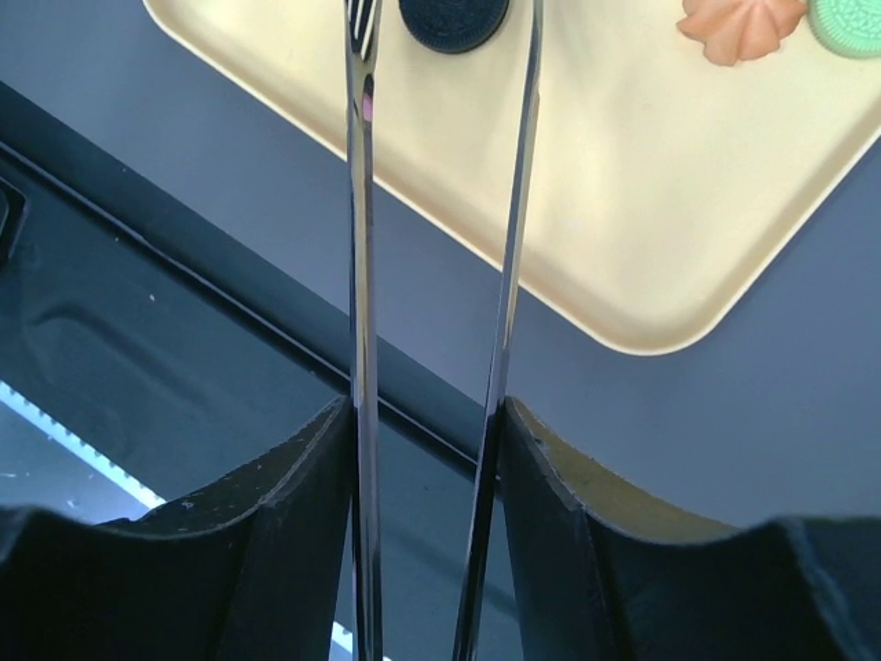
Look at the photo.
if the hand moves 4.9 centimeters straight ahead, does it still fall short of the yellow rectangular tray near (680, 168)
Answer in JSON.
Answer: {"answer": true}
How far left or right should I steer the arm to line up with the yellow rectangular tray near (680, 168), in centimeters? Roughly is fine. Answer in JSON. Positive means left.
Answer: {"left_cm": -10}
